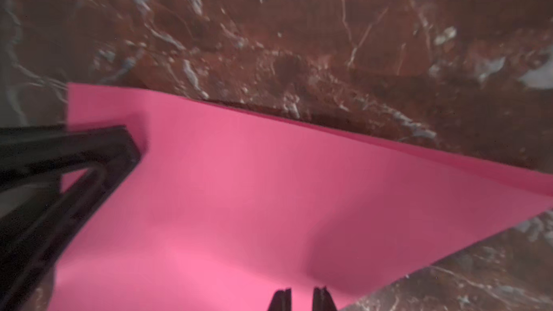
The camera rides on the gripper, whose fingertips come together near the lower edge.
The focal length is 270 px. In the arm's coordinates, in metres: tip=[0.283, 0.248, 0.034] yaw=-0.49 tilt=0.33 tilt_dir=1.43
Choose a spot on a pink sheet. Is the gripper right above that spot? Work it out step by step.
Pink sheet: pixel (257, 204)
Going straight down, the gripper lands at: (306, 269)
Offset right in the picture ≈ -0.022 m
Offset up in the picture ≈ 0.026 m
Picture right, in the arm's axes = (cos(yaw), sin(yaw)) = (cos(-0.49), sin(-0.49)) = (0.882, -0.471)
Picture up, in the arm's axes = (-sin(yaw), cos(yaw)) = (0.471, 0.882)
Move = offset right * picture right + offset up * picture up = -0.022 * (0.882, -0.471) + 0.026 * (0.471, 0.882) = (-0.007, 0.033) m
Target = tip + move = (0.283, 0.248) + (-0.007, 0.033) = (0.276, 0.281) m
Distance to move = sqrt((-0.007)^2 + 0.033^2) = 0.034 m
Lined up (within 0.02 m)? 0.034 >= 0.02, so no
